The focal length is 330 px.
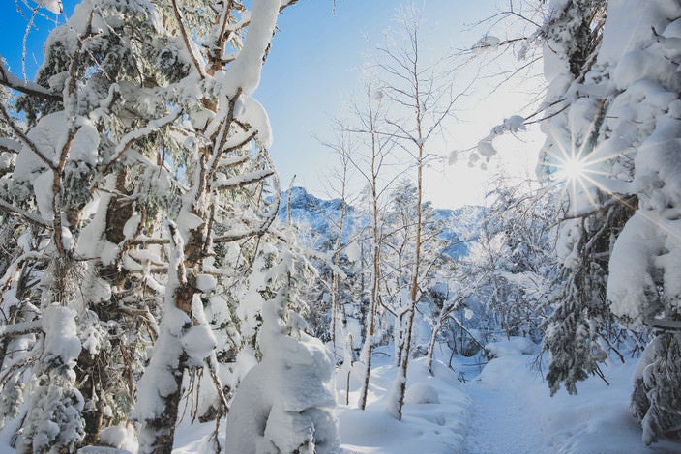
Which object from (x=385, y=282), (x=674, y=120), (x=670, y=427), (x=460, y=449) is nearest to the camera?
(x=674, y=120)

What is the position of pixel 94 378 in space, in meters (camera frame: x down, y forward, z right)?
(2.06, 4.36, -3.37)

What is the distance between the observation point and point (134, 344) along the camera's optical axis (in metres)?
4.91

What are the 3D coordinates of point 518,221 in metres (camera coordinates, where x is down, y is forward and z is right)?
(-0.08, 4.70, 2.47)

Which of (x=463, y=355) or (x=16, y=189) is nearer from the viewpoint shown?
(x=16, y=189)

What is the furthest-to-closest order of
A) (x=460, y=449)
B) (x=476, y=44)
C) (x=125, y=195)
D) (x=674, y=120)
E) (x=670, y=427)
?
(x=460, y=449)
(x=670, y=427)
(x=476, y=44)
(x=125, y=195)
(x=674, y=120)

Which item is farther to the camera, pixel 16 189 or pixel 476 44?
pixel 476 44

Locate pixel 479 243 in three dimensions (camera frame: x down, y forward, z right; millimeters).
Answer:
(1198, 24167, 9954)

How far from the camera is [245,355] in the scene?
5.88 m

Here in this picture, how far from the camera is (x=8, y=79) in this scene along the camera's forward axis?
335cm

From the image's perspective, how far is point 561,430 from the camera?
31.1 feet

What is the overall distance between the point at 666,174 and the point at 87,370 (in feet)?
20.8

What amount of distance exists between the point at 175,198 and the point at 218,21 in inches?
87.0

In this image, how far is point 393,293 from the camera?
17.0 metres

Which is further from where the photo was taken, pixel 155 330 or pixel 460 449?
pixel 460 449

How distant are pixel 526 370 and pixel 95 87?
21.8 m

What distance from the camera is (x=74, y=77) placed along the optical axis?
106 inches

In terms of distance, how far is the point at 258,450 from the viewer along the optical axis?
3218 millimetres

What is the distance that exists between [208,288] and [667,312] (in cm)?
464

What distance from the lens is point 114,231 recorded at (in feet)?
15.5

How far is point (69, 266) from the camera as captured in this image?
2933 mm

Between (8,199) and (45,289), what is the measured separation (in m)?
1.32

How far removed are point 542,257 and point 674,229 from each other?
1888cm
